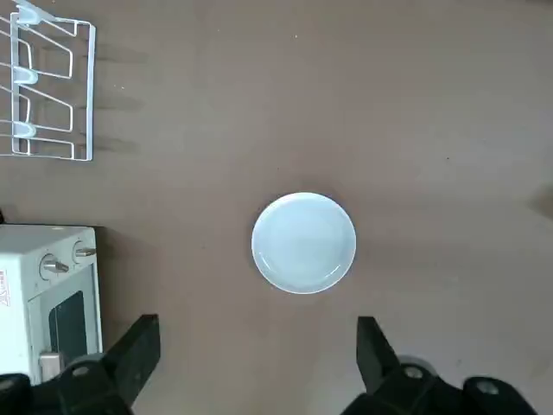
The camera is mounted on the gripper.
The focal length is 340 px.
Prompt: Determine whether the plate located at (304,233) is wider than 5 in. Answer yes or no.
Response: Yes

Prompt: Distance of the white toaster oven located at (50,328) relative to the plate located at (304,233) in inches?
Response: Estimated: 16.3 in.

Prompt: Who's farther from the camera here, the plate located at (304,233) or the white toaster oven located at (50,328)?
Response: Looks like the plate.

